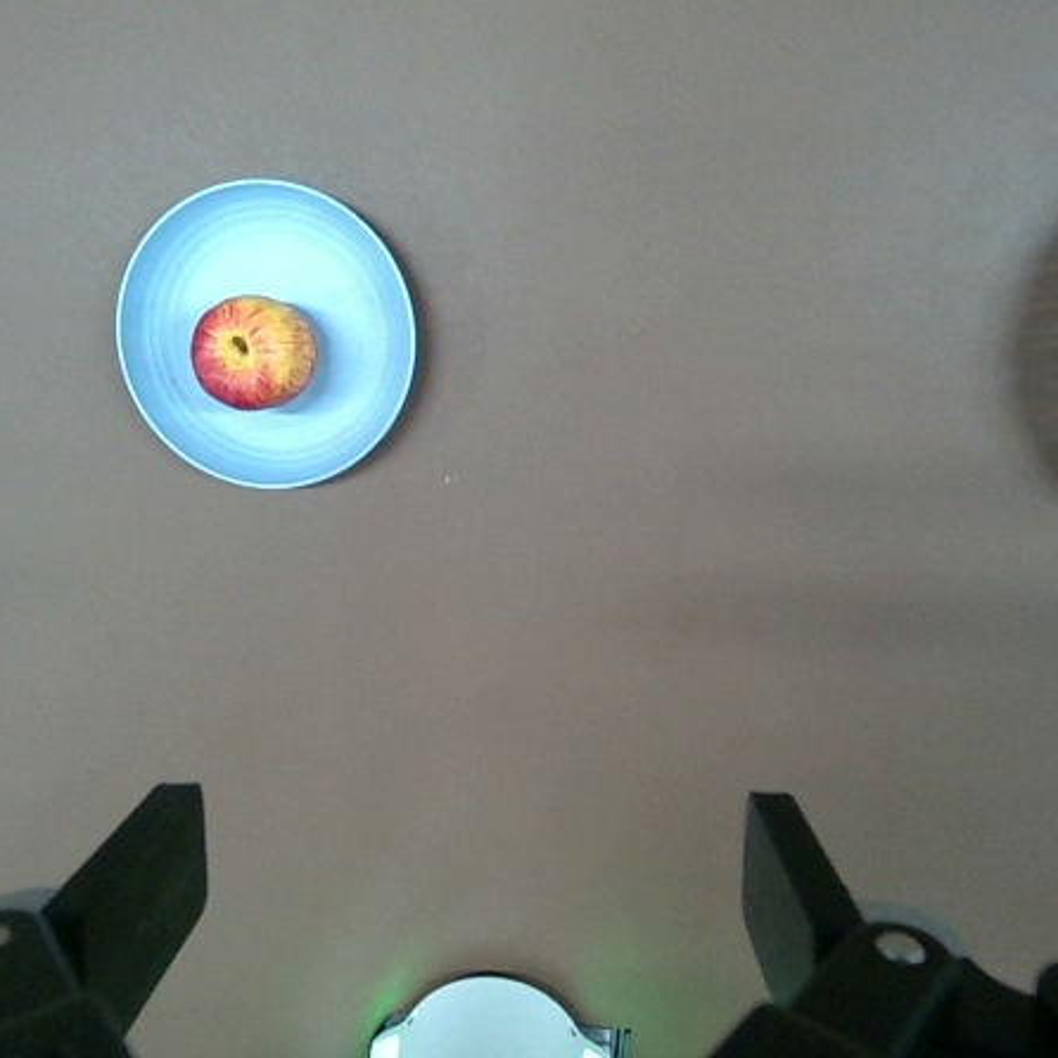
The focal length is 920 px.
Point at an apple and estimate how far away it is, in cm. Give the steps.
Position in the image: (255, 345)
Edge pixels: (190, 352), (316, 352)
Size in the image = 316 - 190 = 126 px
Physical size ≈ 7.6 cm
Depth = focal length · physical size / size in the image = 920 · 7.6 / 126 = 55.5 cm
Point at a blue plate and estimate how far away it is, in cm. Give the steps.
Position in the image: (281, 240)
Edge pixels: (266, 181), (266, 487)
Size in the image = 487 - 181 = 306 px
Physical size ≈ 19.9 cm
Depth = focal length · physical size / size in the image = 920 · 19.9 / 306 = 59.8 cm
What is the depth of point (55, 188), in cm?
61.1
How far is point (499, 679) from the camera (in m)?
0.662
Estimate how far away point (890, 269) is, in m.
0.593
